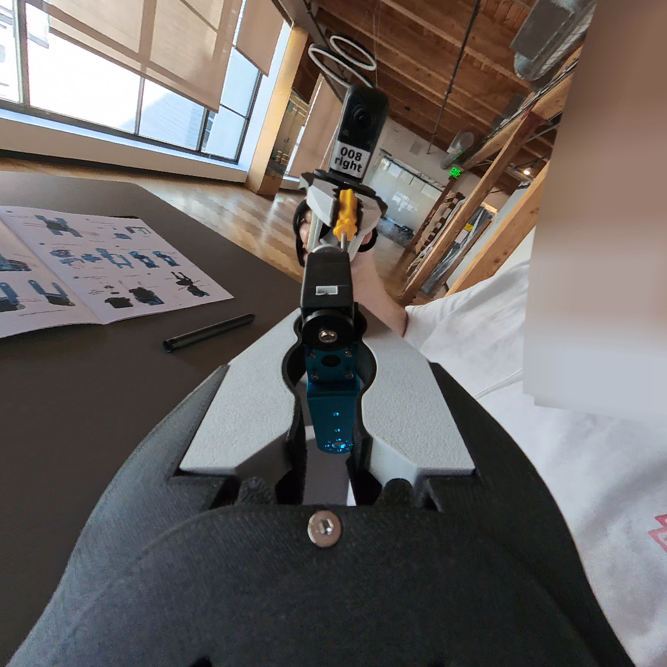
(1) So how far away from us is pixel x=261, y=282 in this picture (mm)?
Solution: Approximately 618 mm.
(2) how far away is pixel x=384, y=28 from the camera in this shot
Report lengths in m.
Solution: Looks like 4.359 m.
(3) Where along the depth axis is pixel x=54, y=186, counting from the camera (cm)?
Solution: It's roughly 53.2 cm from the lens.
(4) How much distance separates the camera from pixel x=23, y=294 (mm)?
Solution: Close to 306 mm.
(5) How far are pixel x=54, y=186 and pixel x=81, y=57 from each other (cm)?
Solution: roughly 396.4 cm
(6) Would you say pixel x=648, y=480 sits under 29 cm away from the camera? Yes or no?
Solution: Yes.
